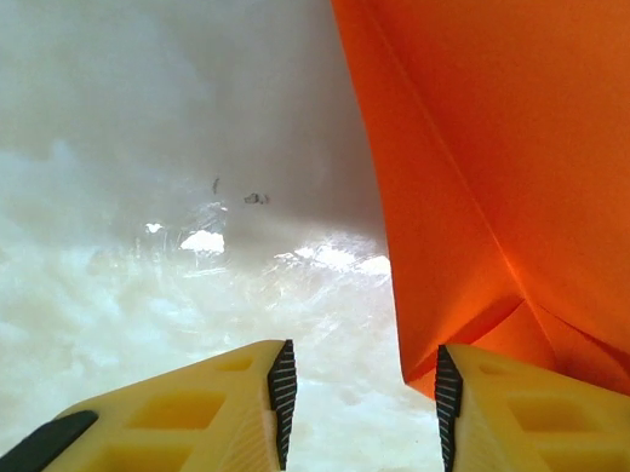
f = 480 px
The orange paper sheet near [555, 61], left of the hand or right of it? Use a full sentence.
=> To line up with the orange paper sheet near [555, 61], the gripper must shift right.
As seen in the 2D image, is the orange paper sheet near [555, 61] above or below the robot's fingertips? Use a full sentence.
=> The orange paper sheet near [555, 61] appears above the robot's fingertips in the 2D image.
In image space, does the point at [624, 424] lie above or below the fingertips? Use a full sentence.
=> In the image, the point at [624, 424] is below the fingertips.
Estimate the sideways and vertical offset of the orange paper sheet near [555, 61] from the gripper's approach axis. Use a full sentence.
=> The sideways and vertical offset from the gripper's axis to the orange paper sheet near [555, 61] is 40 mm right and 53 mm up.
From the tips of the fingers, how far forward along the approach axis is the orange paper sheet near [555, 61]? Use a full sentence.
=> Along the gripper's pointing direction, the orange paper sheet near [555, 61] lies ahead of the fingertips by 34 mm.
